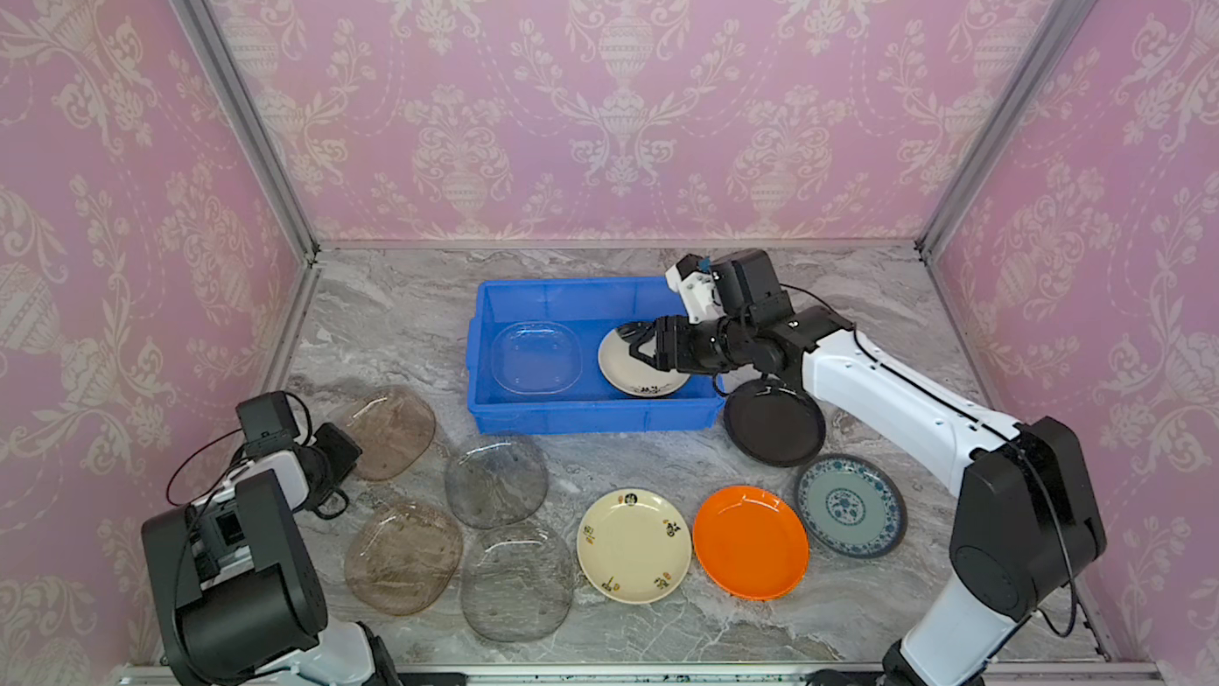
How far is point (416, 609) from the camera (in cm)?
82.0
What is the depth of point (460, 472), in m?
0.942
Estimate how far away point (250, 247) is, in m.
1.087
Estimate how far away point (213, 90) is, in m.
0.981
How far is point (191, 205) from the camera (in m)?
0.923
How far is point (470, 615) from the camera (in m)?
0.815
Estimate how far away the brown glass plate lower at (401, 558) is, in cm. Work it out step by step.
True size ~ 16.1 cm
Edges: (343, 545), (459, 570)
Size in pixels = sqrt((459 - 343)**2 + (570 - 545)**2) = 119 px
Focal length ~ 650 px
Depth = focal length * true size / size in pixels = 650 * 16.1 / 119 = 87.9 cm
